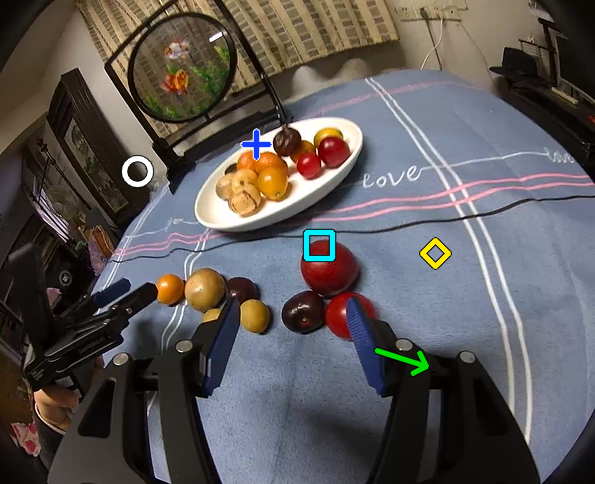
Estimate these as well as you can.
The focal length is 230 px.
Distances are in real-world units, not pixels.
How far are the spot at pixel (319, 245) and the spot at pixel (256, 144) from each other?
0.308 m.
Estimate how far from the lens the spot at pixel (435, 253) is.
0.150 m.
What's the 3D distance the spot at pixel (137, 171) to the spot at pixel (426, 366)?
1.896 m.
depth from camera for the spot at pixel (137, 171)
1.373 m.
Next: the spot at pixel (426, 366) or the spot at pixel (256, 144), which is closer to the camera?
The spot at pixel (426, 366).
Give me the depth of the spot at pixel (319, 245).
0.160 m.
